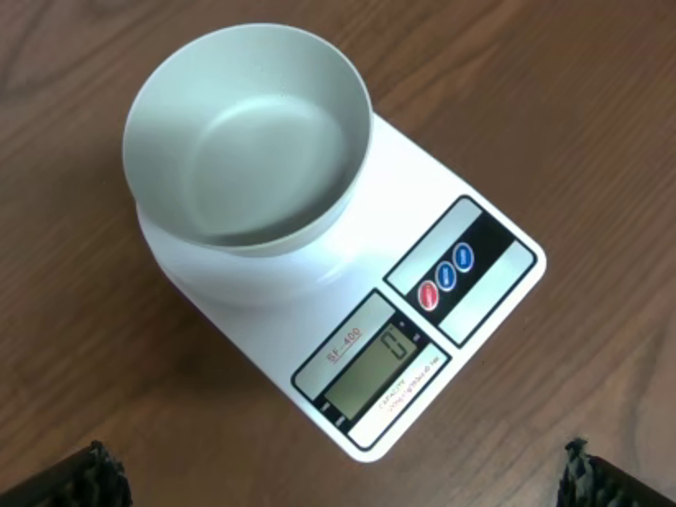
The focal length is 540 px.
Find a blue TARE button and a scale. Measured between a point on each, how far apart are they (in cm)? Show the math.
Blue TARE button: at (463, 251), depth ≈ 29.2 cm
Scale: at (361, 314), depth ≈ 28.6 cm
Difference in the image plane ≈ 6.5 cm
Depth difference = 29.2 - 28.6 = 0.6 cm
Distance = √(difference in the image plane² + depth difference²) = √(6.5² + 0.6²) = 6.5 cm
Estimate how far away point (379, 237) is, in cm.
29.4
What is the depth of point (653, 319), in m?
0.29
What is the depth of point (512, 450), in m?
0.28
